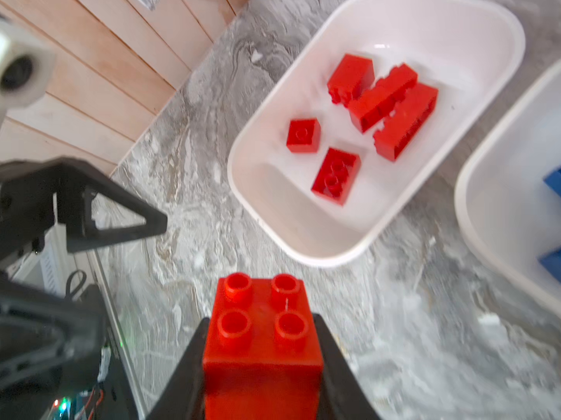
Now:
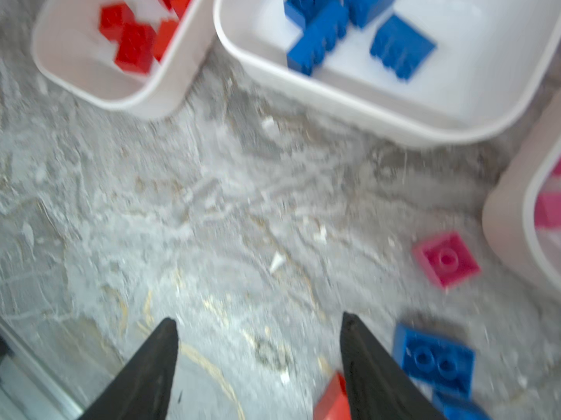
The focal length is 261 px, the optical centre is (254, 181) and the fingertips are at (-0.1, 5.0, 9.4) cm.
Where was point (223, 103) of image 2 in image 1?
[418, 264]
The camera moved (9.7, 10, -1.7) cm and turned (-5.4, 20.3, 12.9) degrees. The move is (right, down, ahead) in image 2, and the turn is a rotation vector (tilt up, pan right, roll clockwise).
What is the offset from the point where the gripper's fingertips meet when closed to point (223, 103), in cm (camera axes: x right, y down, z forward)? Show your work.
Match in image 1: (418, 264)
Lens distortion: small, but non-square pixels can throw off triangulation
Depth by eye ≈ 28.5 cm
Right of the camera ≈ -3.4 cm
Down from the camera ≈ -8.0 cm
From the fingertips = (right, down, depth) − fingertips = (-3.4, -8.0, 28.5) − (-0.1, 5.0, 9.4) = (-3.3, -13.0, 19.1) cm
If I closed now, would that point be between the fingertips? no
